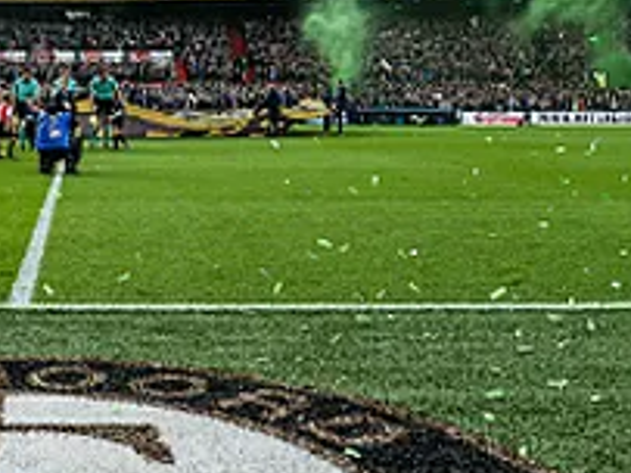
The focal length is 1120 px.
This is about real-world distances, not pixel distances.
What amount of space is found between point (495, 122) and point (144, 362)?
139 feet

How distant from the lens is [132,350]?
481 centimetres

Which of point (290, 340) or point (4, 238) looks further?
point (4, 238)

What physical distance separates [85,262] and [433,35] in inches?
1901

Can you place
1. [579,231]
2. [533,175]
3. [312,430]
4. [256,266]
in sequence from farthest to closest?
1. [533,175]
2. [579,231]
3. [256,266]
4. [312,430]

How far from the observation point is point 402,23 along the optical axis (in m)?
54.9

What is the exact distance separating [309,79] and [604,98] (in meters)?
11.9

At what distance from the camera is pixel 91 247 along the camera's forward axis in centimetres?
812

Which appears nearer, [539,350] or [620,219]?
[539,350]

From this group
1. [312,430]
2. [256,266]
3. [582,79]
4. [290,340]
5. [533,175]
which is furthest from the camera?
[582,79]

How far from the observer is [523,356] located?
5.09 meters

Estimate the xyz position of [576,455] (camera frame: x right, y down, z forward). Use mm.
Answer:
(748, 647, 3706)

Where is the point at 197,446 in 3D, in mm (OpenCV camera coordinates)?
(-370, 646, 3527)

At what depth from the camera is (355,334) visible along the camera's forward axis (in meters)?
5.36

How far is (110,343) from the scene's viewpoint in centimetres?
492

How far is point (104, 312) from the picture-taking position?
565 cm

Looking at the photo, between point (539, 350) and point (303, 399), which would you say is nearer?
point (303, 399)

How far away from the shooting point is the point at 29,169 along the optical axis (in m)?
16.9

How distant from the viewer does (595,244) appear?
9131 millimetres

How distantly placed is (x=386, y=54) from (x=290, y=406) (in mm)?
49839

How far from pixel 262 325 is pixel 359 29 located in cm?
4973

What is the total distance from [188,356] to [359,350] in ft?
2.48

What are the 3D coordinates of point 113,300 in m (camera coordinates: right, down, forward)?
(-1.09, 0.35, 6.02)
